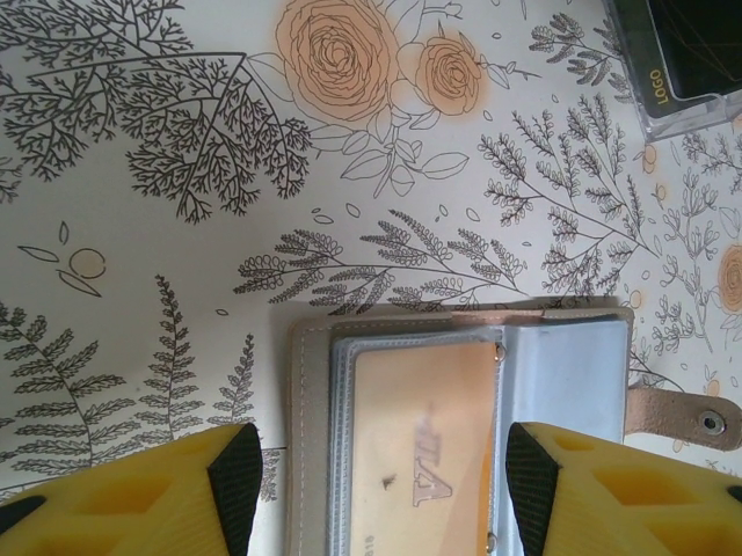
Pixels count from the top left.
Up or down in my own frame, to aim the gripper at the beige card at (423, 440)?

Move the gripper down.

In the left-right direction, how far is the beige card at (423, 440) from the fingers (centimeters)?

1.4 centimeters to the right, more or less.

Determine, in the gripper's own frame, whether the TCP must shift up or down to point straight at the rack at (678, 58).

You'd move up.

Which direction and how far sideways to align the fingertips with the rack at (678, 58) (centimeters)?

Just about 12.8 centimeters to the right.

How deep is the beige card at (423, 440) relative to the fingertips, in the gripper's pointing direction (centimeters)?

3.7 centimeters more.

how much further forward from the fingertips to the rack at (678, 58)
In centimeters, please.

About 14.6 centimeters along the axis.

